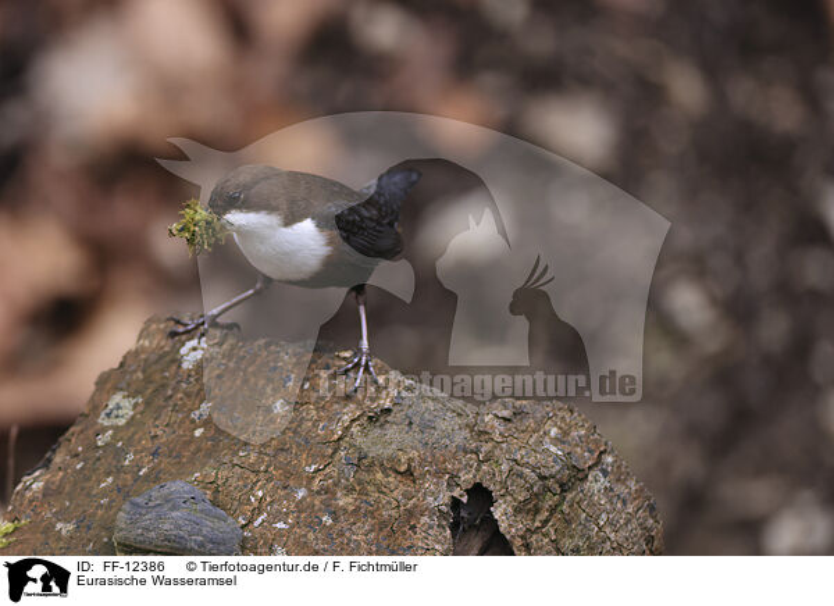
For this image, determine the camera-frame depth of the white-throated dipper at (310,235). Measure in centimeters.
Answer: 76.2 centimeters
